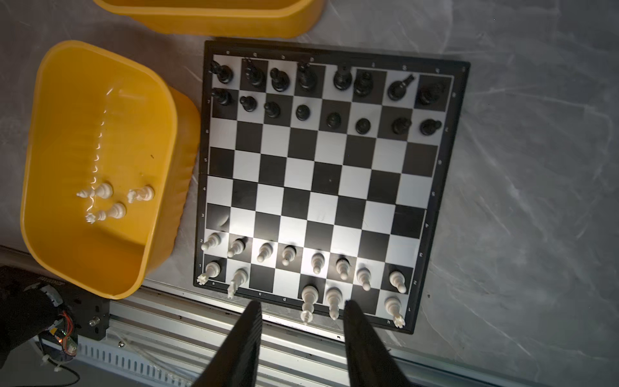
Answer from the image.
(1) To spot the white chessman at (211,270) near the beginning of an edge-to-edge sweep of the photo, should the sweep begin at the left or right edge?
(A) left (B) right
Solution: A
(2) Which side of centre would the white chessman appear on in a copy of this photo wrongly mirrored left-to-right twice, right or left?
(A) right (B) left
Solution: B
